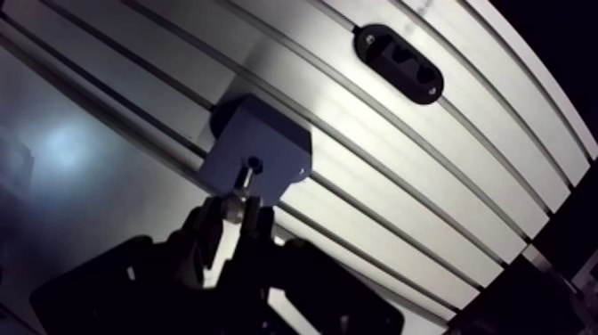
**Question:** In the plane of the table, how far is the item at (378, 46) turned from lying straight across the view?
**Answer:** 35°.

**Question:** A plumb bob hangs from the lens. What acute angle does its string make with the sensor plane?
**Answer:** 69°.

